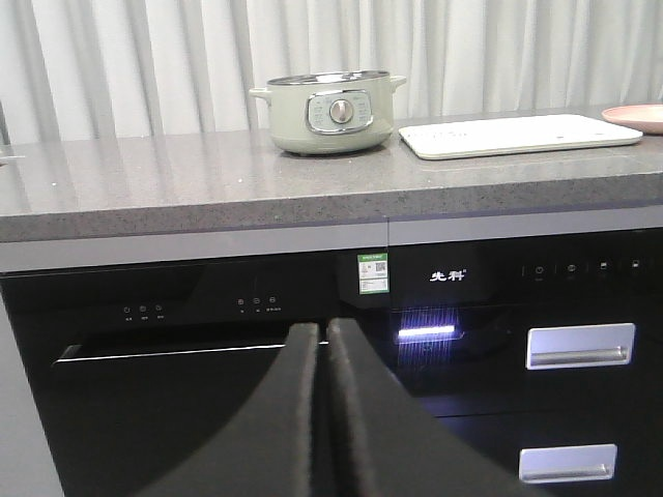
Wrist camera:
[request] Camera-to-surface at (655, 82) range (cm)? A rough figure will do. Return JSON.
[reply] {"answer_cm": 128}
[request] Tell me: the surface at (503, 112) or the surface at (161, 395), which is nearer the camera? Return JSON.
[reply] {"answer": "surface at (161, 395)"}
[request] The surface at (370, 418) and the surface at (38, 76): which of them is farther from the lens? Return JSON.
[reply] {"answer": "surface at (38, 76)"}
